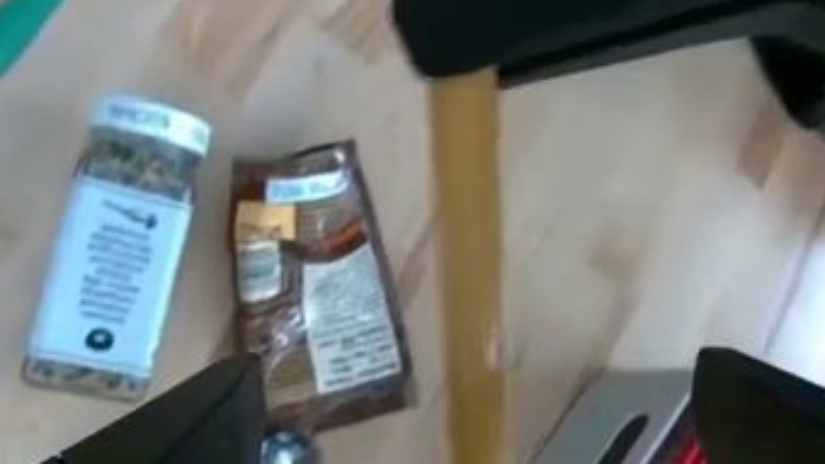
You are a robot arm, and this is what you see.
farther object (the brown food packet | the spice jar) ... brown food packet
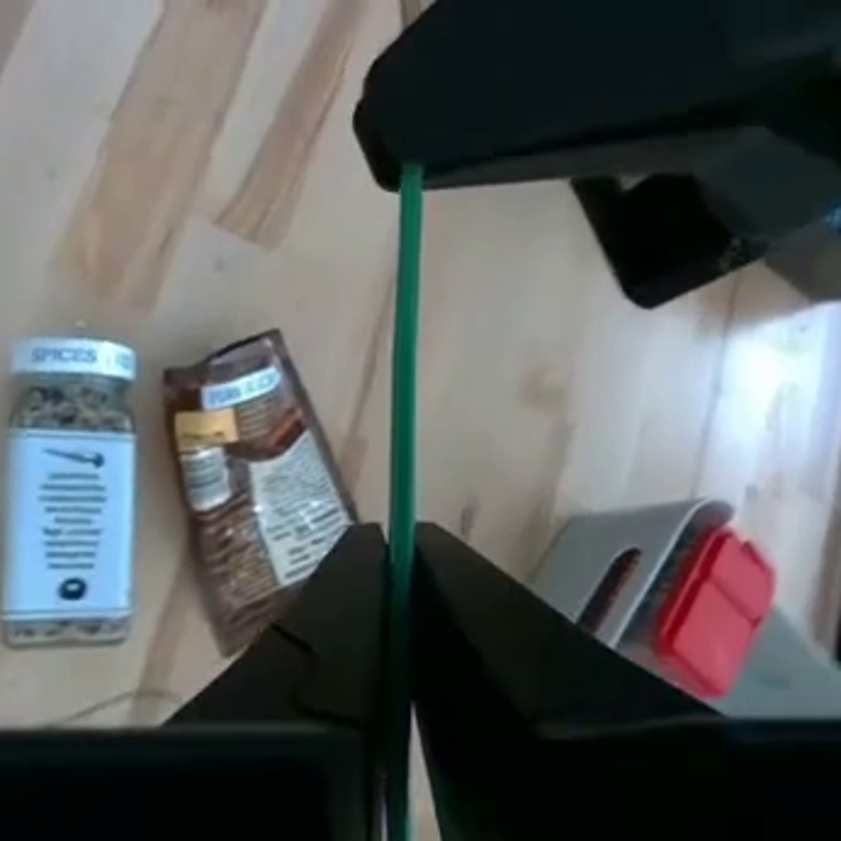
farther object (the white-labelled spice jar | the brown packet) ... brown packet
